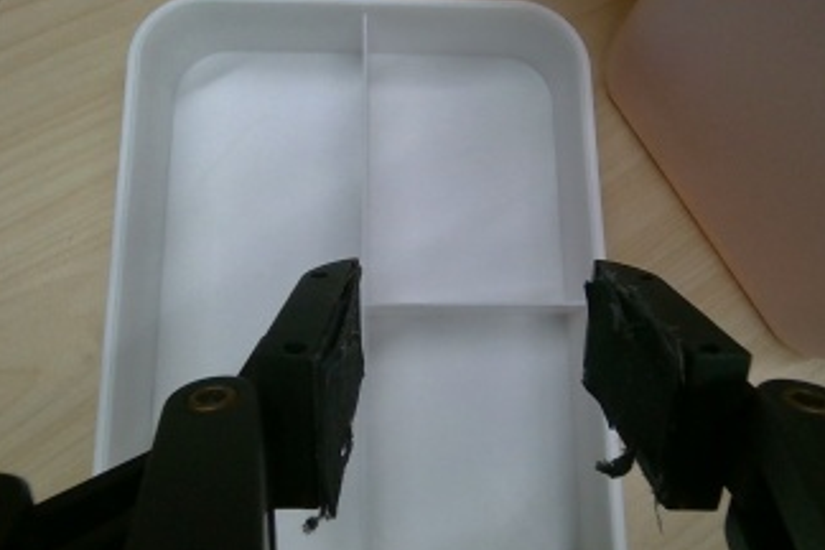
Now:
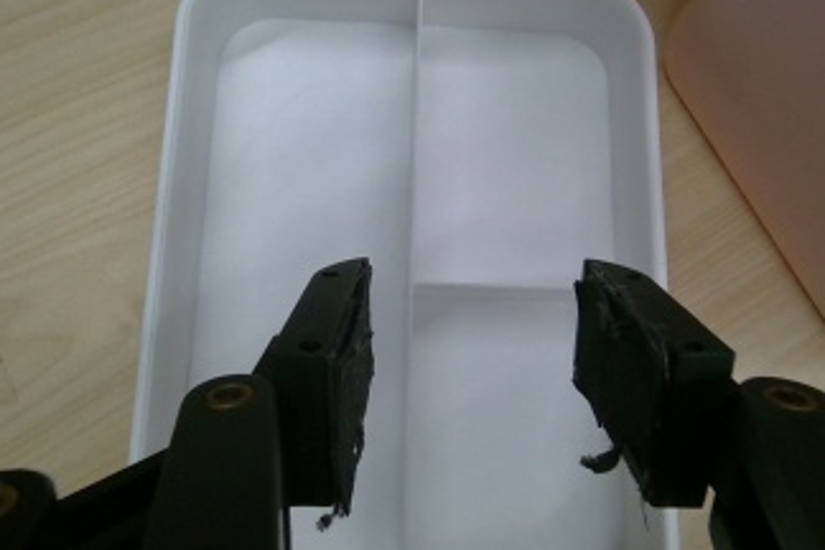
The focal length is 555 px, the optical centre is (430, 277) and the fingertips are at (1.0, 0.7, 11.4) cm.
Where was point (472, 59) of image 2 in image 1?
[420, 85]
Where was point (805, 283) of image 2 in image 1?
[747, 288]
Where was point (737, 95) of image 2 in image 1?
[670, 112]
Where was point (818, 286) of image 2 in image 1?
[757, 290]
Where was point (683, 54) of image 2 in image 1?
[622, 73]
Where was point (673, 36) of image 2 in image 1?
[611, 56]
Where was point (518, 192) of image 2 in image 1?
[468, 212]
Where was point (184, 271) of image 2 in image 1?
[144, 300]
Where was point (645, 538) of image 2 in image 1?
[597, 544]
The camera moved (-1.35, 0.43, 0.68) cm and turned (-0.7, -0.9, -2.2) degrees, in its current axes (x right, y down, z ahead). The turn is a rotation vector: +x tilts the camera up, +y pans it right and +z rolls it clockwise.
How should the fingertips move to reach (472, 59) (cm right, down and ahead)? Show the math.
Match in image 1: (420, 85)
Lens distortion: small
With the camera's turn undone = (420, 85) rotated by (0.7, 0.9, 2.2) degrees = (436, 77)
Shift in x = 436 − 472 = -36 px
Pixels from centre = 436 − 430 = 6 px
Depth = (focal length × move right − pixels from centre × move ahead) / shift = (555 × (-1.35) − 6 × 0.68) / (-36) = (-749.25 − 4.08) / (-36) = -753.33 / (-36) = 20.9 cm
Right of the camera = (x − centre x) × depth / focal length = (472 − 430) × 20.9 / 555 = 1.6 cm
Down from the camera = (y − centre y) × depth / focal length = (59 − 277) × 20.9 / 555 = -8.2 cm
From the fingertips = (right, down, depth) − fingertips = (1.6, -8.2, 20.9) − (1.0, 0.7, 11.4) = (0.6, -8.9, 9.5) cm
Between the fingers? no
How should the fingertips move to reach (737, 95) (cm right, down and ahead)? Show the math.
Match in image 1: (670, 112)
Lens distortion: small
With the camera's turn undone = (670, 112) rotated by (0.7, 0.9, 2.2) degrees = (688, 113)
Shift in x = 688 − 737 = -49 px
Pixels from centre = 688 − 430 = 258 px
Depth = (focal length × move right − pixels from centre × move ahead) / shift = (555 × (-1.35) − 258 × 0.68) / (-49) = (-749.25 − 175.44) / (-49) = -924.69 / (-49) = 18.9 cm
Right of the camera ≈ 10.6 cm
Down from the camera ≈ -6.3 cm
From the fingertips = (right, down, depth) − fingertips = (10.6, -6.3, 18.9) − (1.0, 0.7, 11.4) = (9.6, -7.0, 7.5) cm
Between the fingers? no
